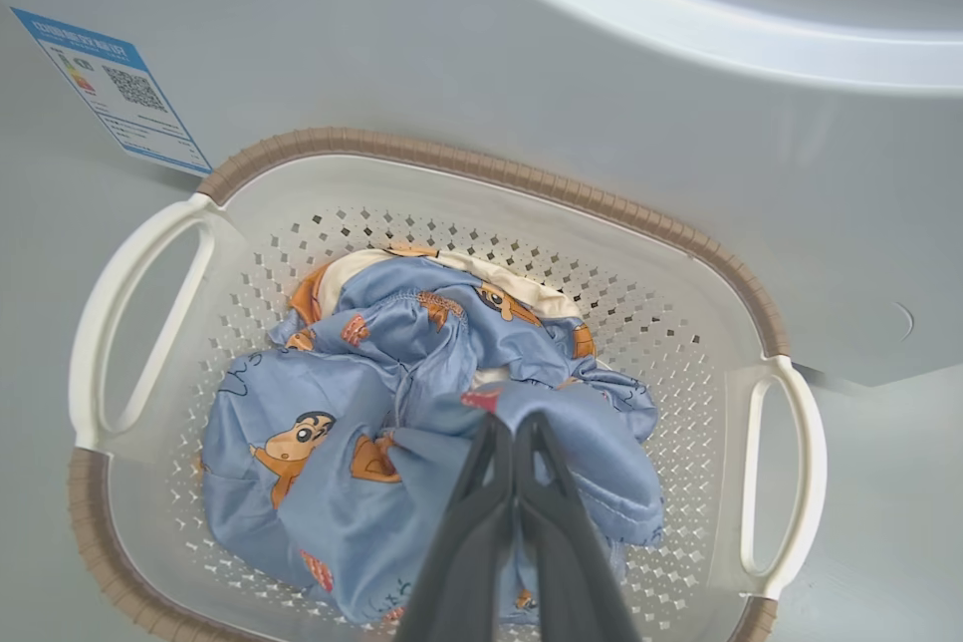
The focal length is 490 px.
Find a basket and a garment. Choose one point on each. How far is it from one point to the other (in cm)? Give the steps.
Basket: pixel (332, 190), depth ≈ 24.1 cm
Garment: pixel (350, 408), depth ≈ 23.1 cm
Gap in the image plane ≈ 10.9 cm
Depth gap = 24.1 − 23.1 = 1.0 cm
Total distance = √(gap in the image plane² + depth gap²) = √(10.9² + 1.0²) = 10.9 cm
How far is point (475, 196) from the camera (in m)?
0.247
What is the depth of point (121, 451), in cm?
17.9
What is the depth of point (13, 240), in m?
0.307
